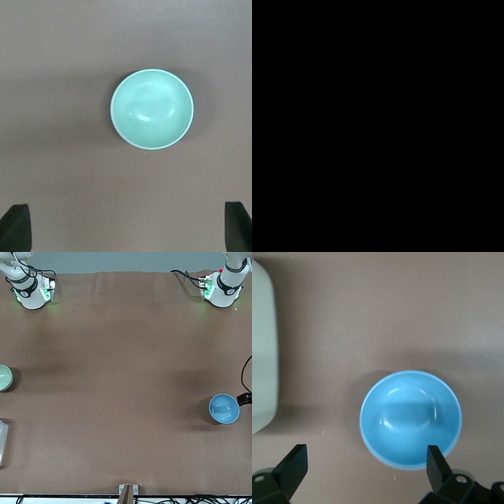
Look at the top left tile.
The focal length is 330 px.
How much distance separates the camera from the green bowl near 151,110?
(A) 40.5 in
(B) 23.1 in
B
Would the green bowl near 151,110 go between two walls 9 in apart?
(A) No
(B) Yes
B
